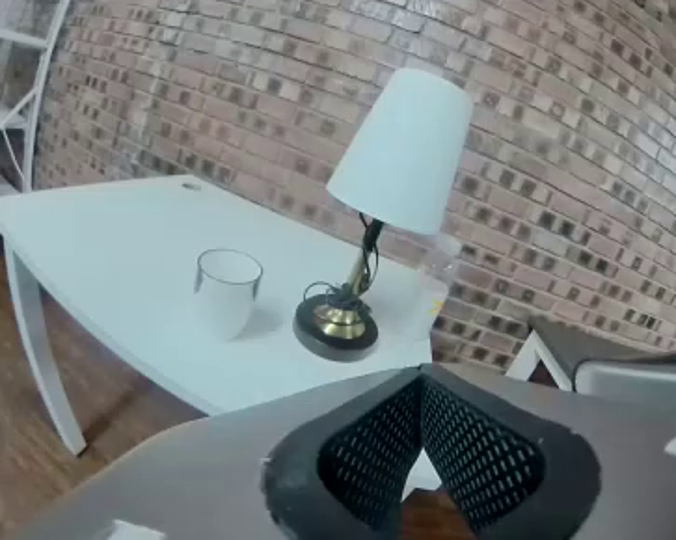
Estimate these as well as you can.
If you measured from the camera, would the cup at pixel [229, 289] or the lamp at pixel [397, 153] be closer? the lamp
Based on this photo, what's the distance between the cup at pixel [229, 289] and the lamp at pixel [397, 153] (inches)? 9.2 in
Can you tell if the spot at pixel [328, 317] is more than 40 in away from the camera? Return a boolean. false
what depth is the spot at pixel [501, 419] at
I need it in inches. 2.7 in
